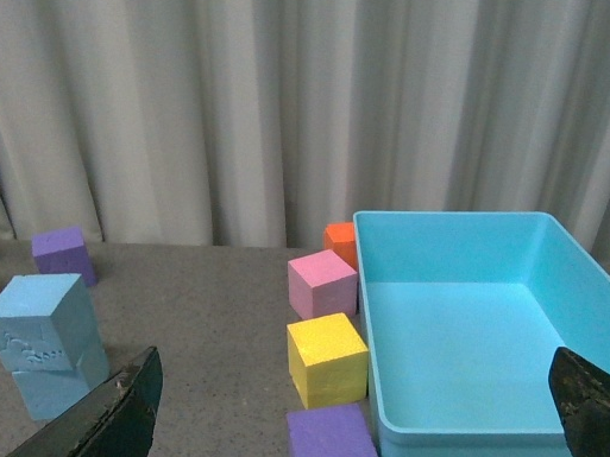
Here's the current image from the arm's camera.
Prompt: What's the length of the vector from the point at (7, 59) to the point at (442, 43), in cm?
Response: 53.2

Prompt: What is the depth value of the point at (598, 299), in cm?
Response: 45.5

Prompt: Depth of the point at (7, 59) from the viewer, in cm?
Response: 58.5

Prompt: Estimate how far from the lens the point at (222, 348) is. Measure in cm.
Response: 50.9

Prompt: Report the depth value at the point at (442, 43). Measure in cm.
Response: 59.0

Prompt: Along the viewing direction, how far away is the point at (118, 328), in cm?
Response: 54.3

